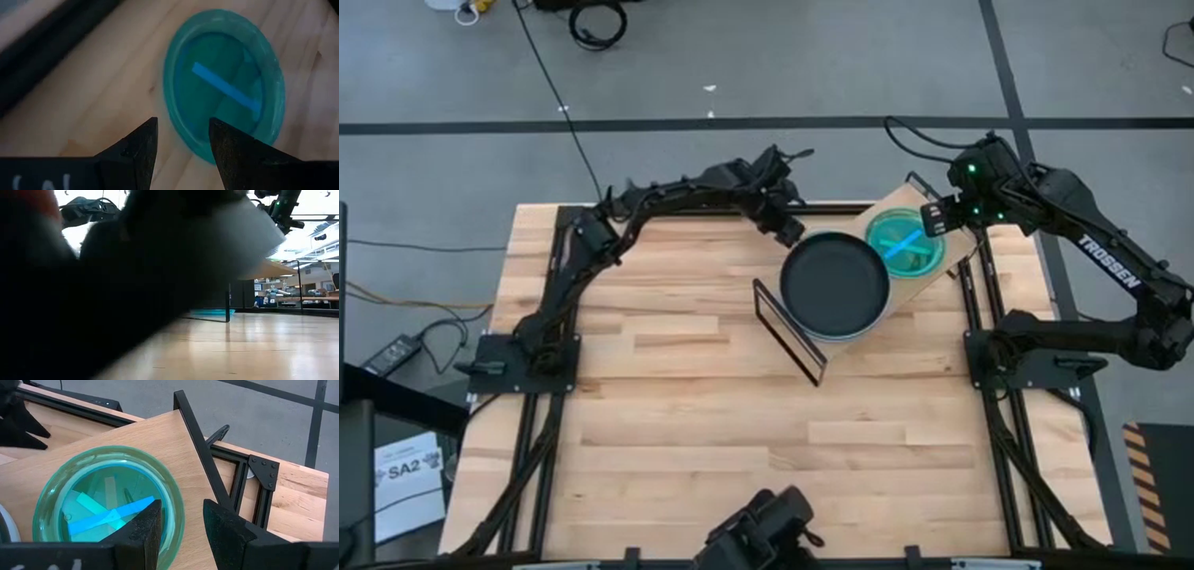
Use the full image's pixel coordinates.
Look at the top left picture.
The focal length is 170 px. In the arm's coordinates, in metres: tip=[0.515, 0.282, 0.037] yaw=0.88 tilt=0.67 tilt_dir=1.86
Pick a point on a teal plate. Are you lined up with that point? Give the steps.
Teal plate: pixel (223, 100)
Where the gripper would land if lowered straight down: (164, 127)
Gap right in the image: about 0.064 m
Gap up in the image: about 0.027 m
Image right, in the arm's axes = (cos(yaw), sin(yaw)) = (cos(0.88), sin(0.88)) = (0.637, 0.771)
Image up, in the arm's axes = (-sin(yaw), cos(yaw)) = (-0.771, 0.637)
Move = gap right * image right + gap up * image up = 0.064 * (0.637, 0.771) + 0.027 * (-0.771, 0.637) = (0.020, 0.067) m
Target = tip + move = (0.515, 0.282) + (0.020, 0.067) = (0.535, 0.349) m
Distance to move = sqrt(0.020^2 + 0.067^2) = 0.070 m
Lined up (within 0.02 m)? 0.070 >= 0.02, so no
